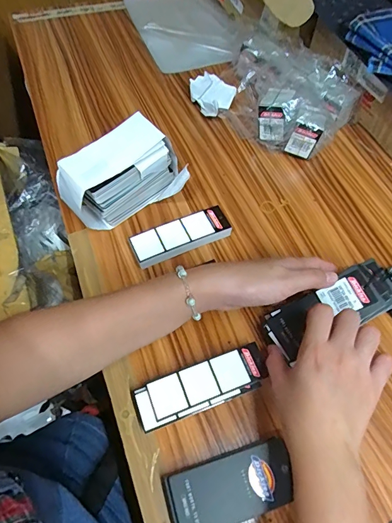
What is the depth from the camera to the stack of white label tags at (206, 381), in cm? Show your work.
Edge pixels: (135, 412), (263, 362)
Physical size across the view ≈ 13.7 cm
Apparent size = √((263 − 135)² + (412 − 362)²) = 137 px
Focal length ≈ 380 px
Distance from the camera = focal length × physical size / apparent size = 380 × 13.7 / 137 = 38.0 cm
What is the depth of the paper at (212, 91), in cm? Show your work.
Edge pixels: (189, 93), (236, 93)
Physical size across the view ≈ 7.2 cm
Apparent size = 236 − 189 = 47 px
Distance from the camera = focal length × physical size / apparent size = 380 × 7.2 / 47 = 58.2 cm
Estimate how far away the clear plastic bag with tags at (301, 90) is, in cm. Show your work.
Edge pixels: (233, 62), (350, 120)
Physical size across the view ≈ 19.7 cm
Apparent size = √((350 − 233)² + (120 − 62)²) = 131 px
Distance from the camera = focal length × physical size / apparent size = 380 × 19.7 / 131 = 57.1 cm
